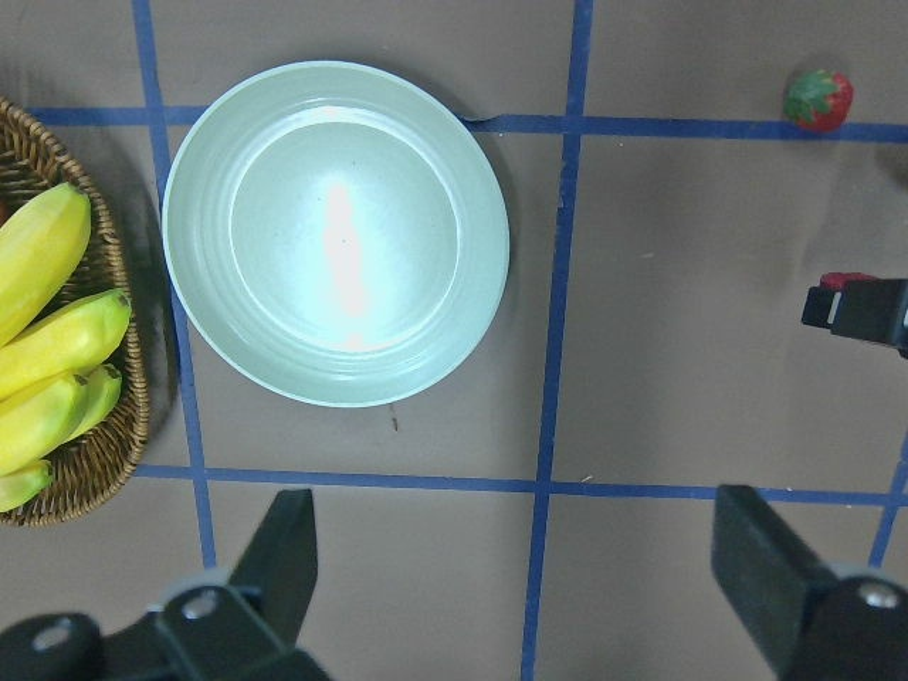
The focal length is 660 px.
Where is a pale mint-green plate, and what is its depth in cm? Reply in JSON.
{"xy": [335, 220], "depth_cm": 38.9}
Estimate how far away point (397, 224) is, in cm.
38.8
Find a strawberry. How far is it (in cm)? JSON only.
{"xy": [817, 98], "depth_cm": 33.7}
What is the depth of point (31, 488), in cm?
40.3
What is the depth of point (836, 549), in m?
0.466
